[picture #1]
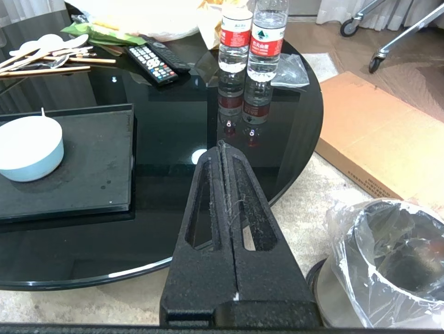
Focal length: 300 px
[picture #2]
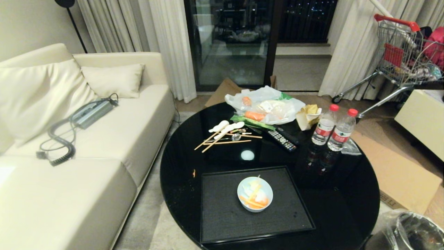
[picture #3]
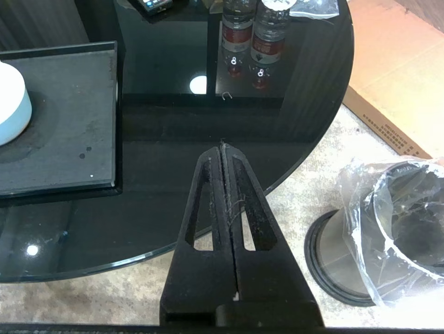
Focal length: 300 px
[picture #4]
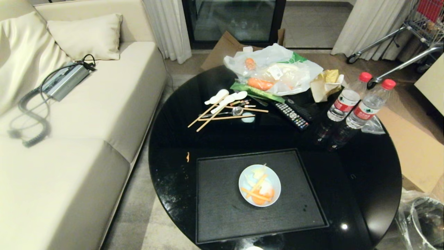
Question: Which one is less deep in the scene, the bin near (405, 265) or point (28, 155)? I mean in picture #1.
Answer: Between the bin near (405, 265) and point (28, 155), the one that comes first in depth is point (28, 155).

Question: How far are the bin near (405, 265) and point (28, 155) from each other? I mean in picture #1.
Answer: The direct distance between the bin near (405, 265) and point (28, 155) works out to 77.1 cm.

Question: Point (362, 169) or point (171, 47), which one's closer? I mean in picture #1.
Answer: Of point (171, 47) and point (362, 169), the camera is closer to point (171, 47).

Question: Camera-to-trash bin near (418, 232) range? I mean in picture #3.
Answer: Looking through the camera, the trash bin near (418, 232) is about 62.2 cm away.

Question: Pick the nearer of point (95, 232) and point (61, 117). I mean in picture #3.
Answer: Looking at point (95, 232) and point (61, 117), the camera sits closer to point (95, 232).

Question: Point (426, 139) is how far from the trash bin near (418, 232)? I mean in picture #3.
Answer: The distance of the trash bin near (418, 232) from point (426, 139) is about 40.6 cm.

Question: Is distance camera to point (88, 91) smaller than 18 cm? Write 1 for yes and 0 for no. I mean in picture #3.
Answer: 0

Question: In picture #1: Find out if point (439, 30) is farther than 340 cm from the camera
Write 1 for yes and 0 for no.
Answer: 0

